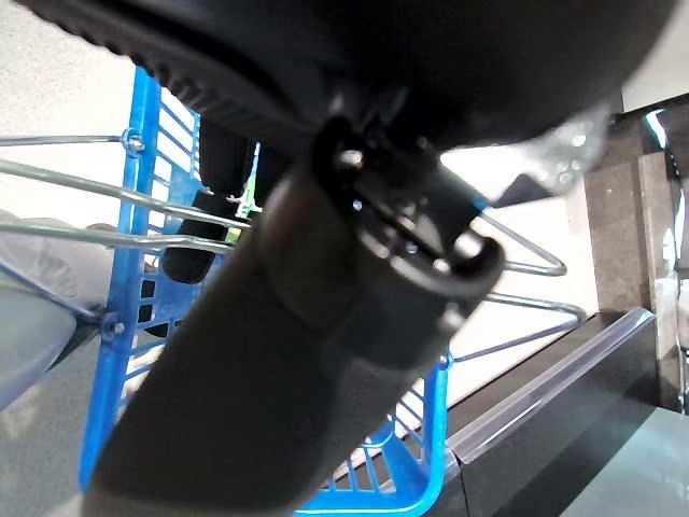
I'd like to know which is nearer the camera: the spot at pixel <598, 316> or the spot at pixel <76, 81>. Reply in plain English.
It's the spot at pixel <76, 81>.
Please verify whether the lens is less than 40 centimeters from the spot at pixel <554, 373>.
no
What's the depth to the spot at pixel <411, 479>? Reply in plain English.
Depth: 27.7 centimeters.
